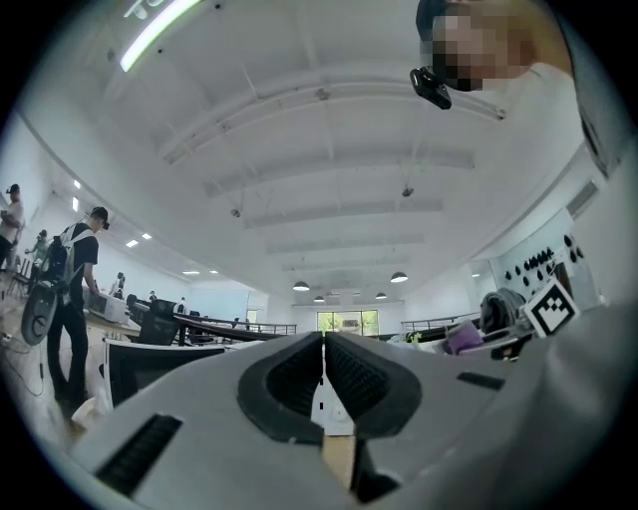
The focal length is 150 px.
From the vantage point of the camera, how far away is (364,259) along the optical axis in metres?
5.649

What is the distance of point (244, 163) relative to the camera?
230.6cm

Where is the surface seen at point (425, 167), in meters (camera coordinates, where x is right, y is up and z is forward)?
(1.962, 1.635, 2.229)

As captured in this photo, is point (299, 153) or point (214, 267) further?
point (214, 267)

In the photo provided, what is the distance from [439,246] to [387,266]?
83.93 inches

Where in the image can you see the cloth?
(499, 310)

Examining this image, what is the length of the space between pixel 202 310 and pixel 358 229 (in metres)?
6.521

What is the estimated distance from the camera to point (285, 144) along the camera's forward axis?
2070mm

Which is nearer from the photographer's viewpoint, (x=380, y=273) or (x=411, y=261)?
(x=411, y=261)

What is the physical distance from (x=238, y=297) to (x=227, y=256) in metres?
2.295

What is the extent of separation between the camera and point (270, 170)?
8.293 feet

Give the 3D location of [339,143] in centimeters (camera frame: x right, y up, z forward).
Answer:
(30.9, 179.2, 207.6)

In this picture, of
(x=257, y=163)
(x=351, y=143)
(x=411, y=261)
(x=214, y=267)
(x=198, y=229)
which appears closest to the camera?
(x=351, y=143)

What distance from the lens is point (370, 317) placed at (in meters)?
6.318

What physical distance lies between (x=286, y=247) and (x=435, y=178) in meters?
4.650

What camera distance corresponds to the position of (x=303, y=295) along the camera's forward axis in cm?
677.1

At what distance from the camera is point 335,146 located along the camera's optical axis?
2125mm

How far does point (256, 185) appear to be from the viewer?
2724mm
